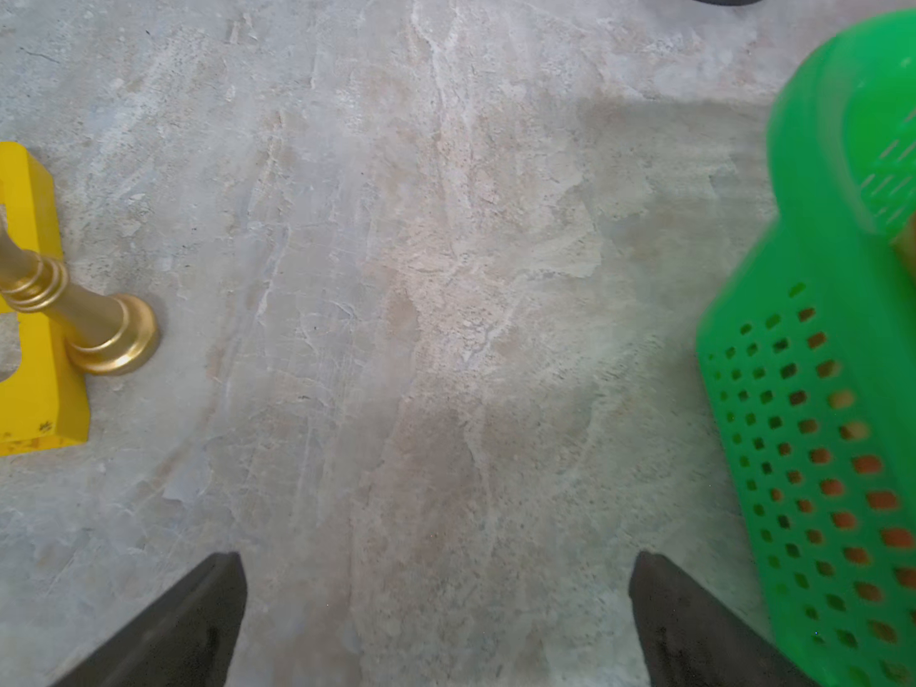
- alignment move for the gold knob at (112,329)? Tell me briefly.
- Approximately 11.5 centimeters to the left and 2.2 centimeters up.
- What is the projected distance from the fingertips to the gold knob at (112,329) along the approach direction? Tell me briefly.
- Roughly 7.0 centimeters ahead of the tips.
